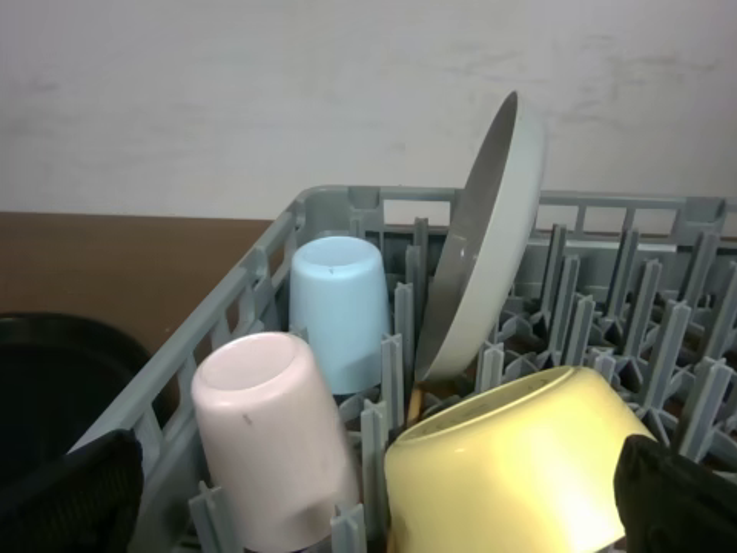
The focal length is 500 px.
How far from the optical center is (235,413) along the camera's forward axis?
21.0cm

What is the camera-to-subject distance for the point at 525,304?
426 millimetres

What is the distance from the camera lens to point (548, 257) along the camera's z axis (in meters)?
0.41

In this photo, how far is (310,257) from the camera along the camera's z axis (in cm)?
30.6

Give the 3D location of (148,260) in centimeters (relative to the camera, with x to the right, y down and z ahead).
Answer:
(-25.2, -1.8, 57.3)

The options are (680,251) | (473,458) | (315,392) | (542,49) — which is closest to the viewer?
(473,458)

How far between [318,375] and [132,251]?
1.482ft

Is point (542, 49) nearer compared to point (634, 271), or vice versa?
point (634, 271)

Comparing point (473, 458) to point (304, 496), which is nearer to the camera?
point (473, 458)

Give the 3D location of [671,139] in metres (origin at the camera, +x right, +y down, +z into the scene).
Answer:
(0.326, -0.148, 0.526)

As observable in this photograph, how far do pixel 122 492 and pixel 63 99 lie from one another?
2.280 feet

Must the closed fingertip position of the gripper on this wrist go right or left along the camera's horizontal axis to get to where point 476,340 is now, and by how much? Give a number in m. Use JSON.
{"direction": "right", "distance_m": 0.051}

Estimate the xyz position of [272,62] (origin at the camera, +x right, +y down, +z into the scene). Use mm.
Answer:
(-109, -244, 566)

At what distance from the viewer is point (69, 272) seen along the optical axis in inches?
21.77

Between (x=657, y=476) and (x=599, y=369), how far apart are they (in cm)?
18.0

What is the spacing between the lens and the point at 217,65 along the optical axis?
1.896ft

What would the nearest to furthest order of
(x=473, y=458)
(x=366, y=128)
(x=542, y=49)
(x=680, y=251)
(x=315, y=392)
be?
(x=473, y=458), (x=315, y=392), (x=680, y=251), (x=542, y=49), (x=366, y=128)

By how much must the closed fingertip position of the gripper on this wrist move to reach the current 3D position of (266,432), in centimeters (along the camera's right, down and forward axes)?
(-4.5, 3.2, 11.8)

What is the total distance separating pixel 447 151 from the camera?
22.66 inches

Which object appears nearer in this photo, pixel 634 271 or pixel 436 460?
pixel 436 460

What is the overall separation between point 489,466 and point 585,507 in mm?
33

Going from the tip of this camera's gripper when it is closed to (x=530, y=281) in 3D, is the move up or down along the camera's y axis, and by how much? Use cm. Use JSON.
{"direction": "up", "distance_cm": 3.0}

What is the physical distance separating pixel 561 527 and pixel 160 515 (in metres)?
0.18

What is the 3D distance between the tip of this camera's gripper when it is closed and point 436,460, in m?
0.09

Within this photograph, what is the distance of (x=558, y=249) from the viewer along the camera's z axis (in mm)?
397

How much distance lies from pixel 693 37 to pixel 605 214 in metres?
0.20

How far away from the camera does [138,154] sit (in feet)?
2.14
